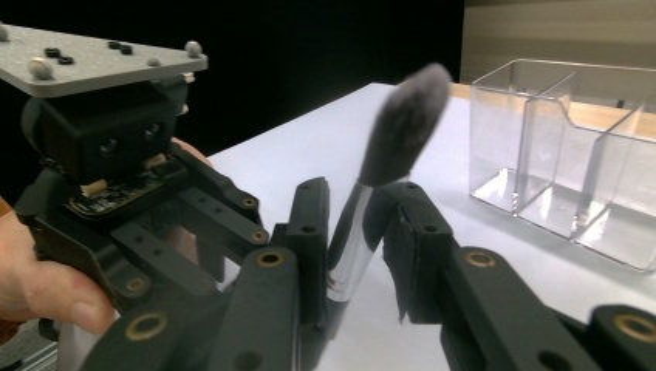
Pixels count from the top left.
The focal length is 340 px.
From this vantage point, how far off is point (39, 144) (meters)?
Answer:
0.122
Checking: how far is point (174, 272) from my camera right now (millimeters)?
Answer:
118
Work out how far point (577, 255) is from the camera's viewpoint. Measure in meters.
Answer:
0.220
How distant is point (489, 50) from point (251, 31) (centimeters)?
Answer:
114.9
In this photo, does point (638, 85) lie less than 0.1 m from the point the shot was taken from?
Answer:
no
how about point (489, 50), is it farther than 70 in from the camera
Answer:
no
